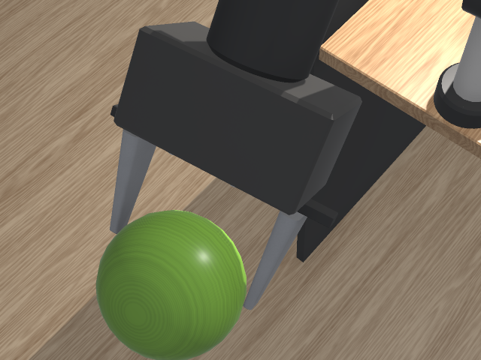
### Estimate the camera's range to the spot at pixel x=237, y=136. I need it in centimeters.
29.1 cm

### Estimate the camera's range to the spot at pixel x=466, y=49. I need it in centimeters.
75.1 cm

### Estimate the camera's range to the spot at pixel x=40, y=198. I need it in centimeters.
165.4 cm

